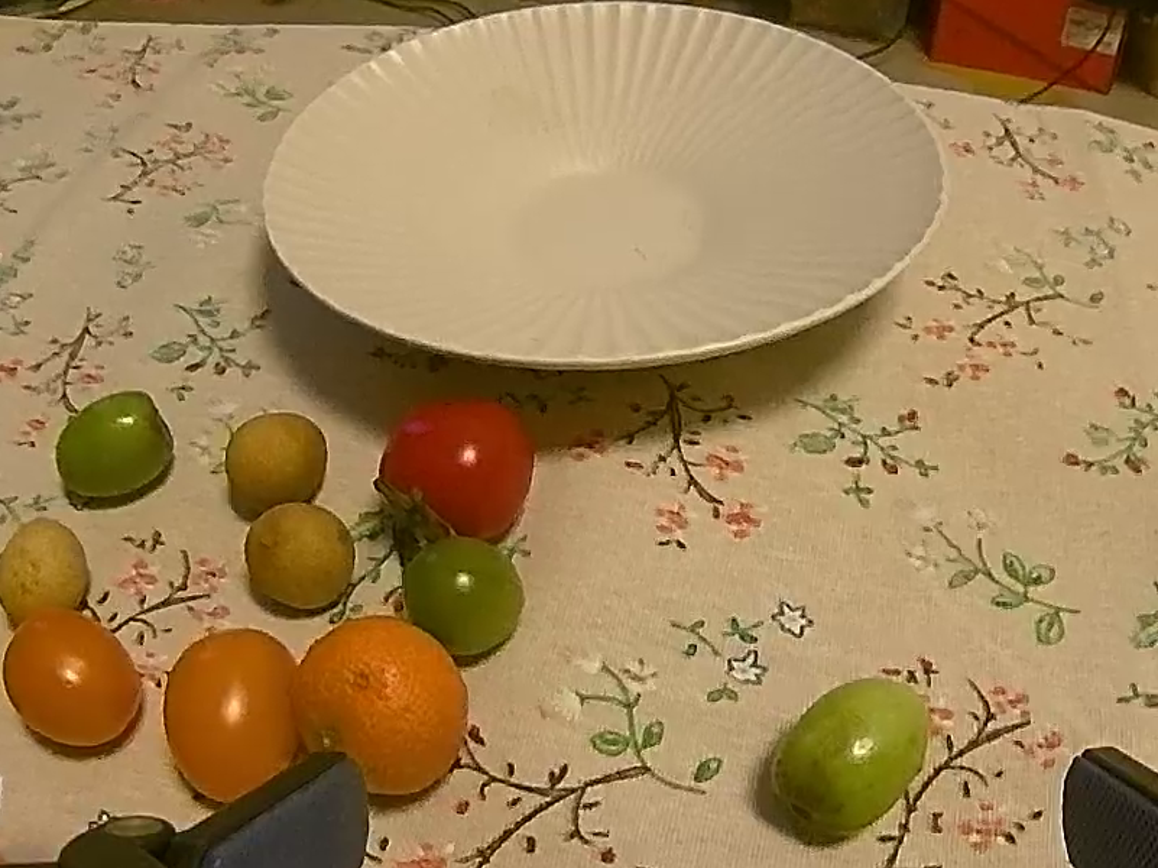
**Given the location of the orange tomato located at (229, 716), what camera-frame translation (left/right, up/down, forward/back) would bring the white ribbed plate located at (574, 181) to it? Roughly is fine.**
5 cm to the left / 16 cm down / 16 cm back

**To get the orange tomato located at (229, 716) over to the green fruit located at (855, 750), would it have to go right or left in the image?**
Right

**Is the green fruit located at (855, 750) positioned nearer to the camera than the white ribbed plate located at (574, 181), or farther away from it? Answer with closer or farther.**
Closer

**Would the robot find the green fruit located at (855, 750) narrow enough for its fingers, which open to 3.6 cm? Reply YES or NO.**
YES

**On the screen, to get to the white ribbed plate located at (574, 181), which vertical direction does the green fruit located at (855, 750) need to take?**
Up

